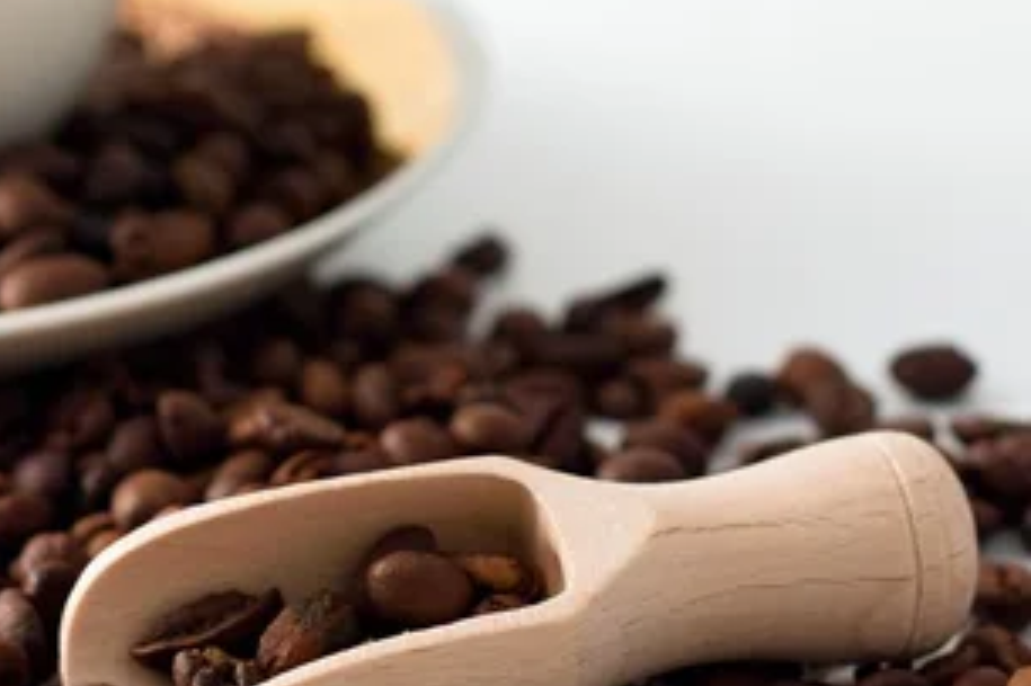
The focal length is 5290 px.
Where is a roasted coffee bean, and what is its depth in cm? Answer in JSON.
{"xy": [211, 626], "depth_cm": 52.2}
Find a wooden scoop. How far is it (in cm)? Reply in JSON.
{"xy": [562, 650], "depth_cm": 50.7}
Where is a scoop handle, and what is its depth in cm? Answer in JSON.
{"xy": [802, 559], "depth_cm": 52.0}
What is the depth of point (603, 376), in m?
0.600
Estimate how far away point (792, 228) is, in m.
0.653
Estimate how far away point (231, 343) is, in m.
0.601
